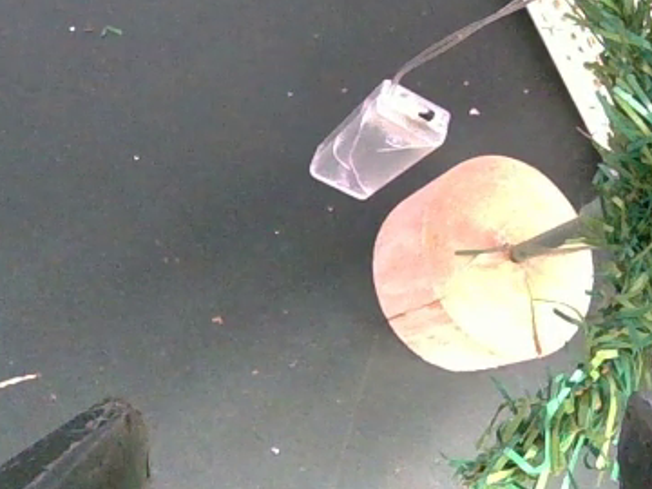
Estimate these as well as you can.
Of the point at (442,62) and the point at (143,84), which sits deeper in the scene?
1. the point at (143,84)
2. the point at (442,62)
2
Tell me the distance from the camera to the point at (433,424).
1. 0.509 m
2. 1.174 m
3. 0.773 m
4. 0.335 m
4
Please tell me the depth of the point at (120,209) as seen from the camera.
1. 0.067 m
2. 0.143 m
3. 0.653 m
4. 0.305 m
4
Need to know if the point at (17,93) is further from the camera than the point at (517,57).
1. No
2. Yes
1
In the actual world, the point at (58,136) is how far from the point at (442,62)?
1. 0.208 m
2. 0.330 m
1
Tell me how far into the scene the point at (58,136) sits, measured from the camera.
1. 0.204 m
2. 0.452 m
3. 0.137 m
4. 0.304 m
4
